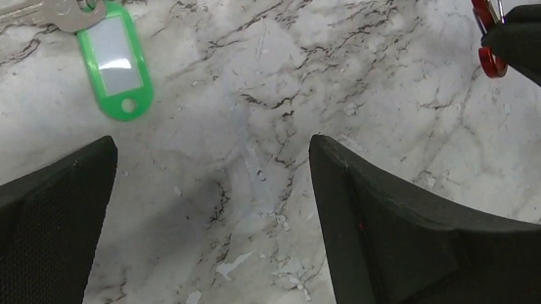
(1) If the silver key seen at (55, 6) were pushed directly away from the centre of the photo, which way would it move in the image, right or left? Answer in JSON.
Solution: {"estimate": "left"}
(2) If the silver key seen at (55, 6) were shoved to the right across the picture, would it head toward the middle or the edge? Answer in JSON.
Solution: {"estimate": "the middle"}
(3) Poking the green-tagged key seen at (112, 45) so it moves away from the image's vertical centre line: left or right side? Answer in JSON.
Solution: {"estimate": "right"}
